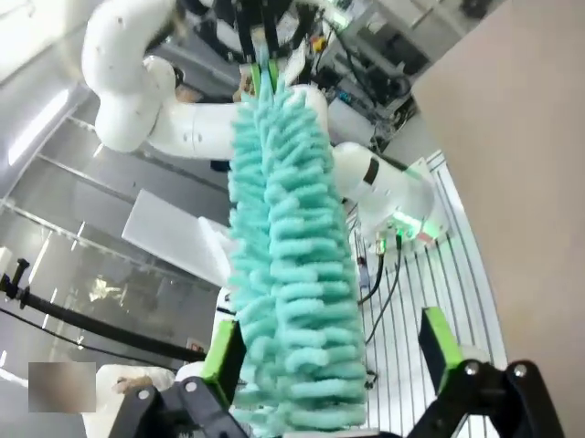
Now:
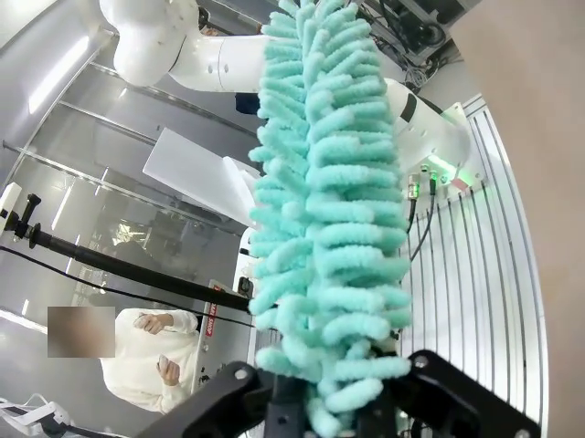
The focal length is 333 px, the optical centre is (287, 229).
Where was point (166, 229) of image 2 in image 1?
[142, 285]
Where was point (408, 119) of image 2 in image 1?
[371, 182]
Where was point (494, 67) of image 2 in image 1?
[454, 123]
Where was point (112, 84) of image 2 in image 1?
[90, 139]
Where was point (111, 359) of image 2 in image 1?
[92, 413]
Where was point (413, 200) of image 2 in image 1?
[381, 255]
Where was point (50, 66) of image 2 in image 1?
[30, 117]
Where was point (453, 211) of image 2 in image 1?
[420, 262]
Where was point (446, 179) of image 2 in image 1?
[411, 233]
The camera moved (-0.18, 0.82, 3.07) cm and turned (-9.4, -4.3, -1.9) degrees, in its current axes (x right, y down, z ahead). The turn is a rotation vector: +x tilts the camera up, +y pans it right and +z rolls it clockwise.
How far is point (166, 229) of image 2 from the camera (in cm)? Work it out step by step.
Same point in image 1: (142, 285)
Lens distortion: too large to triangulate
Depth by eye: about 274.1 cm
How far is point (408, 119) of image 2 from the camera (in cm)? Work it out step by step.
Same point in image 1: (371, 182)
Lens distortion: too large to triangulate
Depth by eye: about 47.6 cm
